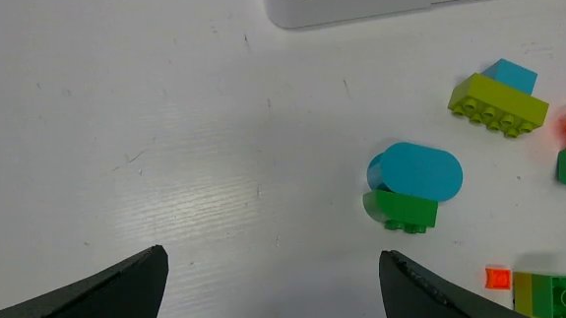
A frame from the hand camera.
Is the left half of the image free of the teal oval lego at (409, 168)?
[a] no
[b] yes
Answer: b
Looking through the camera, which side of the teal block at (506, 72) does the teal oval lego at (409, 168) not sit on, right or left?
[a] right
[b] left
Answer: a
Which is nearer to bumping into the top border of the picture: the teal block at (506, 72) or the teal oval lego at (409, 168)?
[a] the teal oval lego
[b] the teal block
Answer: b
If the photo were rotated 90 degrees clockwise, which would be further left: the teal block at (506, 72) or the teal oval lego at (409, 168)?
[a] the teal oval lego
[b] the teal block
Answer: a
